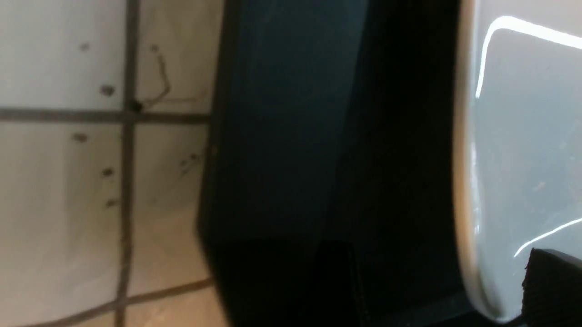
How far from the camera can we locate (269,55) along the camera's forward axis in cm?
7.3

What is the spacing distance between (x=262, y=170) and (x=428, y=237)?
83 mm

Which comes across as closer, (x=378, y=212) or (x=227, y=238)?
(x=227, y=238)

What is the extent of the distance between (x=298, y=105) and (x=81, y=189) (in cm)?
4.3

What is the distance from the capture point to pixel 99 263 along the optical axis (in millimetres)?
81

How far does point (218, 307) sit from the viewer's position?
10.0 cm

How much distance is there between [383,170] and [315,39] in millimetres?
56

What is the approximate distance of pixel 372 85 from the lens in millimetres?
110

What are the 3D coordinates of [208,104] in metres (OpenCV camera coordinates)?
(-0.018, -0.013, 0.086)

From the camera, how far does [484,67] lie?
131 millimetres

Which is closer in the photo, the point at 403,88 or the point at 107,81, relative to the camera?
the point at 107,81

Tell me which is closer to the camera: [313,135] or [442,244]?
[313,135]

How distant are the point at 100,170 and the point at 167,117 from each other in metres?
0.016

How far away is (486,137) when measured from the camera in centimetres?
14.0

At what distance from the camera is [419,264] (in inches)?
5.56

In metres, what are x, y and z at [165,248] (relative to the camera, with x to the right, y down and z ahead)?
(-0.027, 0.017, 0.088)

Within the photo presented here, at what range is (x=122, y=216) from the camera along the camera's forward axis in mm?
82
